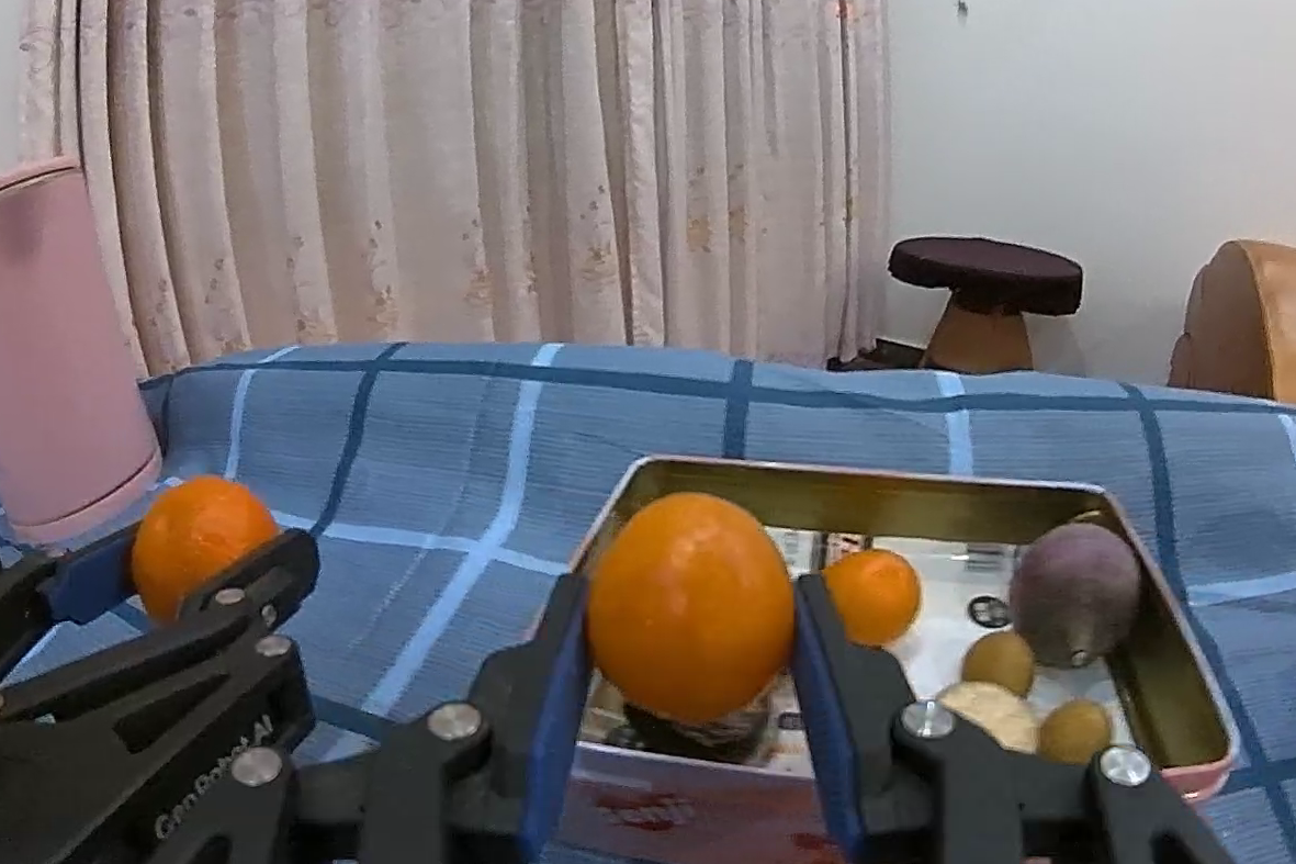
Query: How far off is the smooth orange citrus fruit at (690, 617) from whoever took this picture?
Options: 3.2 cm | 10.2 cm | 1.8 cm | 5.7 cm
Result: 10.2 cm
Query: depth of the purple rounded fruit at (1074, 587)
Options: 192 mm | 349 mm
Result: 192 mm
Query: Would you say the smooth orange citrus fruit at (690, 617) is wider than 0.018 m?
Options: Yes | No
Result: Yes
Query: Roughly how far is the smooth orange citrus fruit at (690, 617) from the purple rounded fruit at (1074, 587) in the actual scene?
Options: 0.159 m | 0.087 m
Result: 0.159 m
